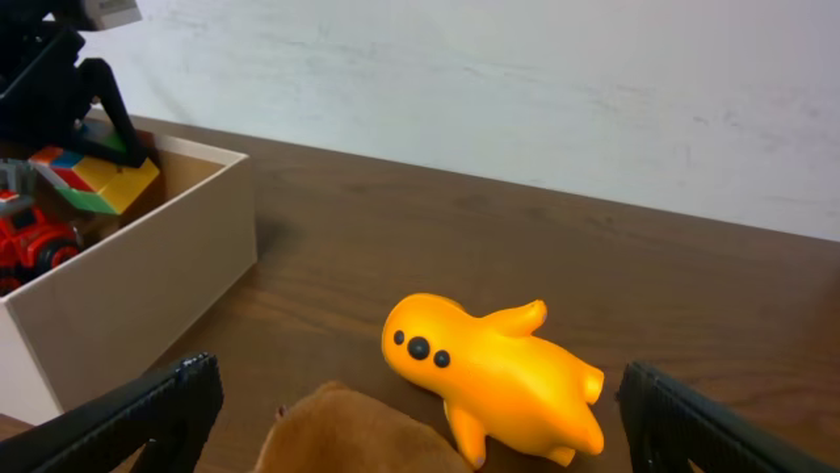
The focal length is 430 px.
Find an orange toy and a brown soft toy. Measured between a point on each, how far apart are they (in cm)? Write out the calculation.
Orange toy: pixel (517, 388), depth ≈ 23.5 cm
Brown soft toy: pixel (339, 432), depth ≈ 19.5 cm
Offset in the image plane ≈ 9.2 cm
Depth offset = 23.5 − 19.5 = 4.0 cm
Distance = √(offset in the image plane² + depth offset²) = √(9.2² + 4.0²) = 10.0 cm
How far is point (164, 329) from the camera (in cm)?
28.5
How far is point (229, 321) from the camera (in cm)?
32.8
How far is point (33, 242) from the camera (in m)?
0.301
